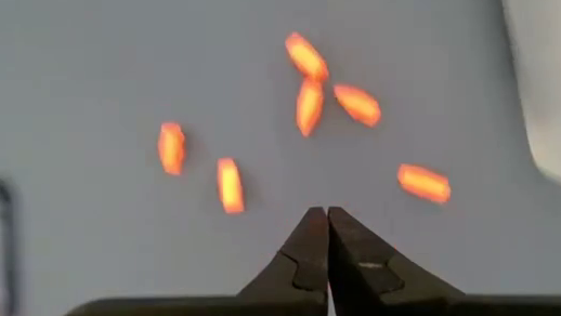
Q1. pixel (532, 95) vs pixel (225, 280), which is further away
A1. pixel (225, 280)

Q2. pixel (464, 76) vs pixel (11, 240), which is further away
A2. pixel (11, 240)

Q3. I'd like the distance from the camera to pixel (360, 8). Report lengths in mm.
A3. approx. 188 mm

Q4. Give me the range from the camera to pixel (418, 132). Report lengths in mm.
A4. approx. 187 mm

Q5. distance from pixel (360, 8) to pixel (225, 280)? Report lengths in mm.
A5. approx. 169 mm

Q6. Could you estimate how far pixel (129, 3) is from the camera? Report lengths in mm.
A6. approx. 205 mm

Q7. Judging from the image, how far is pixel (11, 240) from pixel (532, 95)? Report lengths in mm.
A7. approx. 312 mm

